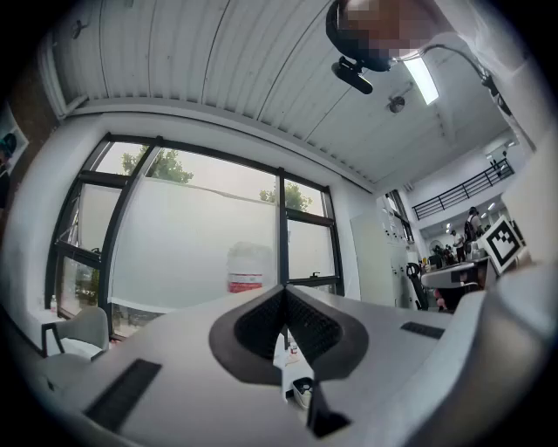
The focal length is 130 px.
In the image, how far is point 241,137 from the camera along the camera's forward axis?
1.340 metres

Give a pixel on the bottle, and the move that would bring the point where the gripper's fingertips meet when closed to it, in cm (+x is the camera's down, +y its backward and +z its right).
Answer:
(247,266), offset (16.3, -51.7, -17.7)

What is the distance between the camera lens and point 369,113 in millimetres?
1207

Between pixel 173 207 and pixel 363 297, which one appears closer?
pixel 173 207

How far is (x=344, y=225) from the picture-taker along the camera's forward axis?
1.765 metres

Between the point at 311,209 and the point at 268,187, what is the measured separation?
0.723 metres

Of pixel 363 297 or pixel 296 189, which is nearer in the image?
pixel 363 297

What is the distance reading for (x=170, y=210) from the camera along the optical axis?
1060 mm

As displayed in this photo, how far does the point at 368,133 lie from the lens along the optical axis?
4.810ft

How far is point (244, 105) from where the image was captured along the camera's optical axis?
120.0 cm

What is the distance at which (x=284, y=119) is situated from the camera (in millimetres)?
1394

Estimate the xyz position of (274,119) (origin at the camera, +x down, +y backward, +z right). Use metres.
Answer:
(-1.301, -1.393, -0.086)

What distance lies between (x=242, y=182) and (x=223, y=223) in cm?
58.2

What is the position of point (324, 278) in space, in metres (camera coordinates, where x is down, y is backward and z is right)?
(0.695, -1.556, 0.553)

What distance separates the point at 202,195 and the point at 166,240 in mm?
572

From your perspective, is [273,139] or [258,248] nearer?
[258,248]

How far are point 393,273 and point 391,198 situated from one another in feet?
17.663

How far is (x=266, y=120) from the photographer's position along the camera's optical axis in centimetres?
140.0
